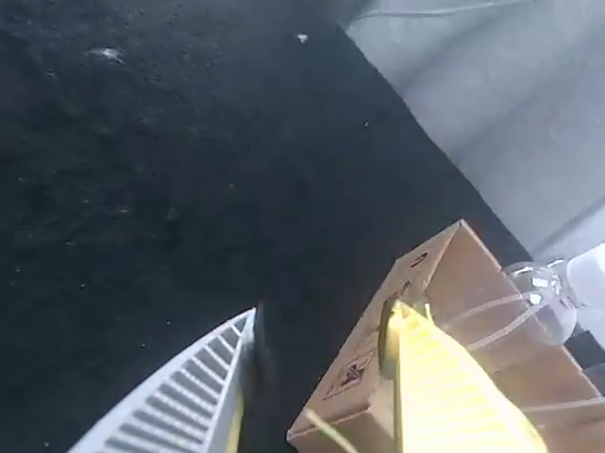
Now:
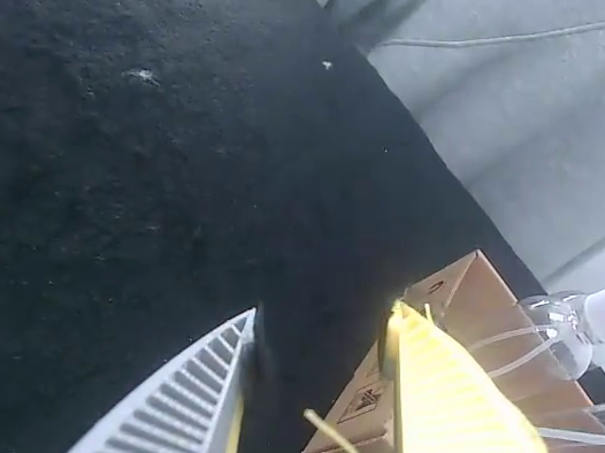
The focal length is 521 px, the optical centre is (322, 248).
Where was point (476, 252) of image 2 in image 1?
[460, 222]
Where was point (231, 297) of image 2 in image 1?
[210, 278]
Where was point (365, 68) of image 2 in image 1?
[343, 40]
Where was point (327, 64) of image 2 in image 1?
[302, 37]
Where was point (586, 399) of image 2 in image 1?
[573, 364]
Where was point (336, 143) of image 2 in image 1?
[315, 117]
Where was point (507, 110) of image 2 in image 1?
[492, 79]
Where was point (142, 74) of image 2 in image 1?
[106, 53]
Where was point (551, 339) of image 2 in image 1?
[536, 305]
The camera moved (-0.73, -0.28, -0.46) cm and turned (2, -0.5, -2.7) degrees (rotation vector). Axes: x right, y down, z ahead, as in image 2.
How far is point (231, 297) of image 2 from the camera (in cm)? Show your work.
In image 1: (210, 278)
Lens distortion: small
Without the rotation = (210, 278) rotated by (-2, 0.5, 2.7) degrees = (213, 291)
Disparity in x = 213 - 231 = -18 px
Pixels from centre = 213 - 322 = -109 px
Depth = (focal length × move right - pixels from centre × move ahead) / disparity = (521 × (-0.73) - (-109) × (-0.46)) / (-18) = (-380.33 - 50.14) / (-18) = -430.47 / (-18) = 23.9 cm
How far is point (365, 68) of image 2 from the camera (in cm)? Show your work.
In image 1: (343, 40)
Lens distortion: small
Without the rotation = (343, 40) rotated by (-2, 0.5, 2.7) degrees = (356, 62)
Disparity in x = 356 - 365 = -9 px, too small to triangulate
Depth ≈ 42.4 cm
